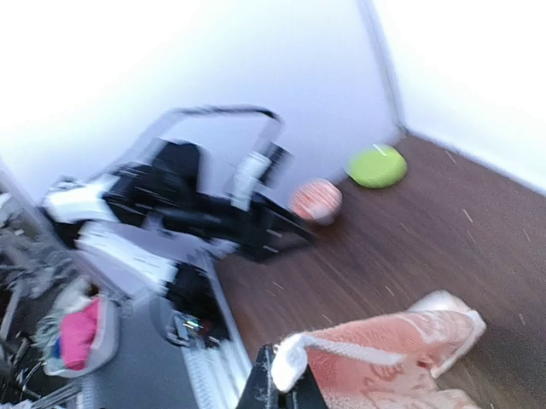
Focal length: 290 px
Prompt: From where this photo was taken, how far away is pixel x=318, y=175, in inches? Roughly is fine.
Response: Close to 32 in.

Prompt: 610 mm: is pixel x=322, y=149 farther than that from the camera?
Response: yes

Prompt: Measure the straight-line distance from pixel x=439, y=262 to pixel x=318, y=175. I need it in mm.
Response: It comes to 434 mm.

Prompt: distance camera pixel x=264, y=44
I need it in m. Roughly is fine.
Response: 0.61 m or so.

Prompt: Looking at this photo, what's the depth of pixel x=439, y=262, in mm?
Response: Approximately 486 mm.

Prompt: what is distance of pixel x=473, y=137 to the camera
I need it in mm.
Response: 619 mm, roughly.

